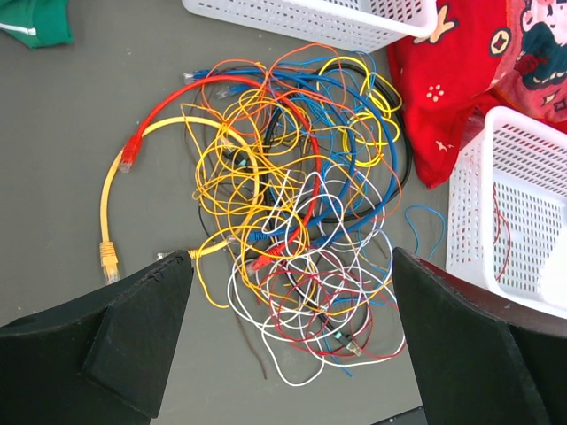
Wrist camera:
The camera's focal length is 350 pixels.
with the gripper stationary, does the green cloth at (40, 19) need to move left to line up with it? no
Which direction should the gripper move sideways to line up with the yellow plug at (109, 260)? left
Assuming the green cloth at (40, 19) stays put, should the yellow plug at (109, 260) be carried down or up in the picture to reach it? up
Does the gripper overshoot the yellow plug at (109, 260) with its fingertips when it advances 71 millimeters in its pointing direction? no
